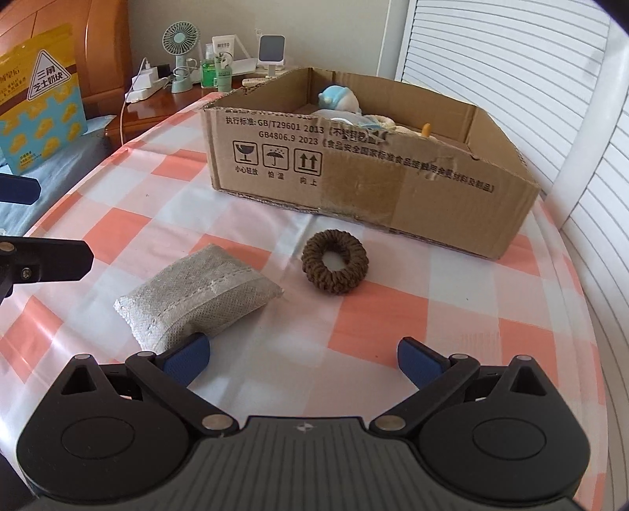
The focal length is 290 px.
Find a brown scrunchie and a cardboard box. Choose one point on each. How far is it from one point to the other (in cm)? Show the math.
Brown scrunchie: at (341, 281), depth ~ 17.3 cm
Cardboard box: at (464, 190), depth ~ 16.9 cm
Gap in the image plane ~ 10.2 cm
Depth gap = 17.3 - 16.9 = 0.4 cm
Total distance = sqrt(gap in the image plane**2 + depth gap**2) = sqrt(10.2**2 + 0.4**2) = 10.2 cm
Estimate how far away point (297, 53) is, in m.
0.765
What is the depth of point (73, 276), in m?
0.100
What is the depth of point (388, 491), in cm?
3.7
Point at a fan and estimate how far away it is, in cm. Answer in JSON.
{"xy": [180, 38], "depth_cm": 53.8}
